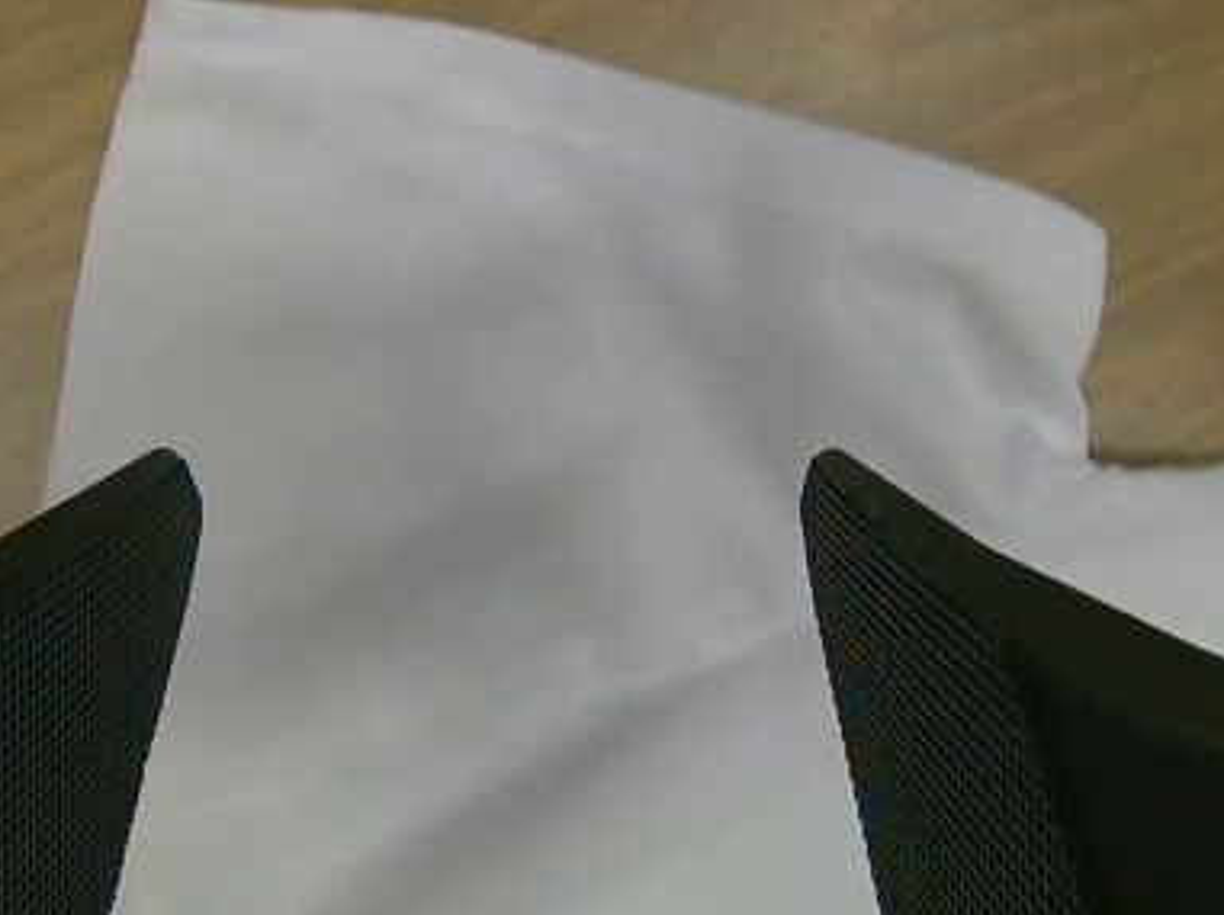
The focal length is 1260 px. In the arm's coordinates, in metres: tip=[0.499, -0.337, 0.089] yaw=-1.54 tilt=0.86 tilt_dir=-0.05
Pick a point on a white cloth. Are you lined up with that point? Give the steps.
White cloth: pixel (496, 322)
Spot straight below the gripper: (470, 426)
Gap right in the image ~ 0.005 m
Gap up in the image ~ 0.018 m
Image right, in the arm's axes = (cos(yaw), sin(yaw)) = (cos(-1.54), sin(-1.54)) = (0.031, -1.000)
Image up, in the arm's axes = (-sin(yaw), cos(yaw)) = (1.000, 0.031)
Move = gap right * image right + gap up * image up = 0.005 * (0.031, -1.000) + 0.018 * (1.000, 0.031) = (0.018, -0.004) m
Goal = tip + move = (0.499, -0.337) + (0.018, -0.004) = (0.517, -0.341) m
Distance to move = sqrt(0.018**2 + (-0.004)**2) = 0.018 m
Lined up (within 0.02 m)? 0.018 < 0.02, so yes
